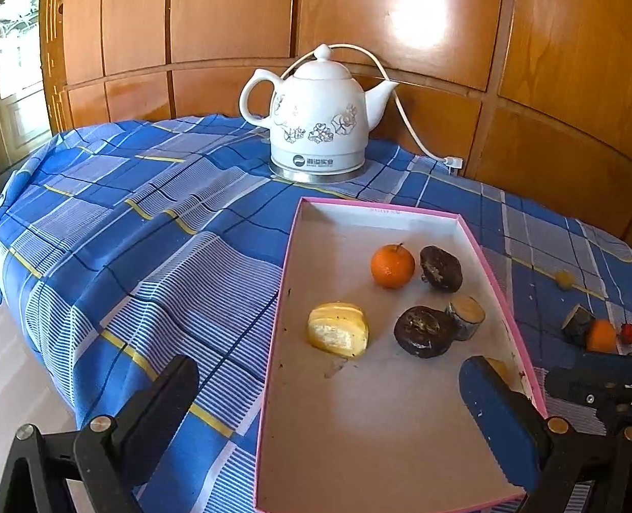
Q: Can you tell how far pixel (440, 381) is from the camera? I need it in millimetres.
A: Close to 206 millimetres.
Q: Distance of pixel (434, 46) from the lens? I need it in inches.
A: It's about 16.8 inches away.
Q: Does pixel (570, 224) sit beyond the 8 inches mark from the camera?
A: Yes
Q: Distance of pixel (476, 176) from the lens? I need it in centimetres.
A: About 53.1 centimetres.
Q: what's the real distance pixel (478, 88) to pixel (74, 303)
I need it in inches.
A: Approximately 25.8 inches.
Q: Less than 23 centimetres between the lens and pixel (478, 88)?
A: No
